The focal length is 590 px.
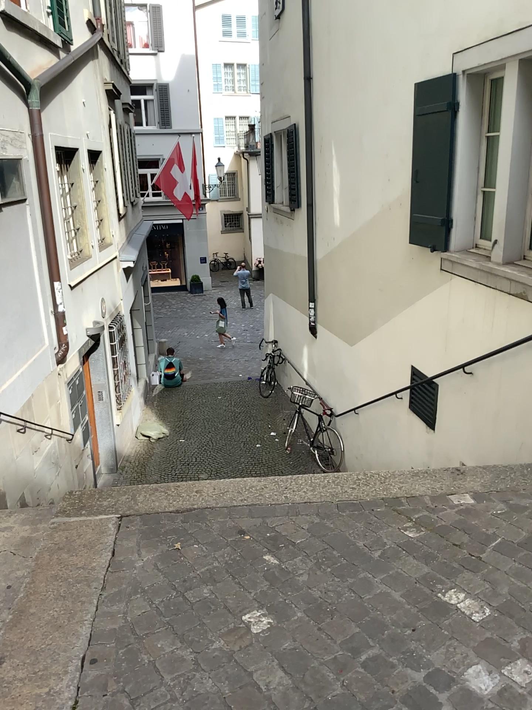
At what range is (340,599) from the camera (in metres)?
2.18

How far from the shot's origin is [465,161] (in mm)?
4391

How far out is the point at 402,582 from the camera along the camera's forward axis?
225 centimetres

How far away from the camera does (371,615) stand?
6.85 feet

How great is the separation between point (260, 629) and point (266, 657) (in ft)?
0.41

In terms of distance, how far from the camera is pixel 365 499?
9.42 feet

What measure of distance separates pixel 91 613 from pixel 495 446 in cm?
342

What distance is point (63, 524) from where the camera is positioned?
9.06ft

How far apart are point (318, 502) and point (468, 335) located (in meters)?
2.34

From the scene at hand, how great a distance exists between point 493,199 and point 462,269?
55cm

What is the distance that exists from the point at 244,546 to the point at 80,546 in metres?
0.71

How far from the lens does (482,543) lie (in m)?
2.46

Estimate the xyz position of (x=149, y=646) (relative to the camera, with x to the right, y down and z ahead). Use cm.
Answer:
(-39, 101, 200)

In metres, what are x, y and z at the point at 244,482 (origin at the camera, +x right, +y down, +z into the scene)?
(-0.11, 0.71, 3.09)

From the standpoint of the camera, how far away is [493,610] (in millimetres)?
2080

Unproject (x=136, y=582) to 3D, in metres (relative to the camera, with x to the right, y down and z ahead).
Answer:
(-0.51, 0.93, 2.33)

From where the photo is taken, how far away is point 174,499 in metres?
2.96

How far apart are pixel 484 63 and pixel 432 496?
305 cm
